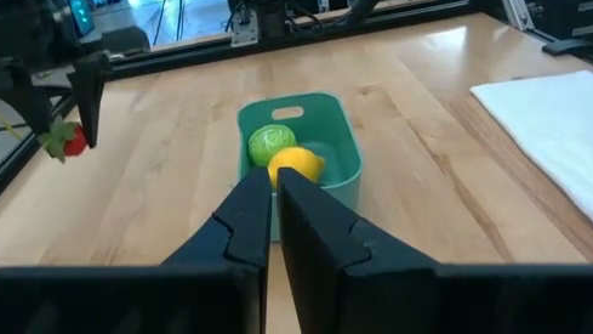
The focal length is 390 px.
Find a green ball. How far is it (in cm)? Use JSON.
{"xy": [273, 137], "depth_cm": 37.8}
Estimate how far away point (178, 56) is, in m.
0.750
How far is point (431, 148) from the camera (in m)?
0.385
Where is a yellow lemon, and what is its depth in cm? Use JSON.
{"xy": [297, 158], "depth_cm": 34.7}
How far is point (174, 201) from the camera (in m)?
0.396
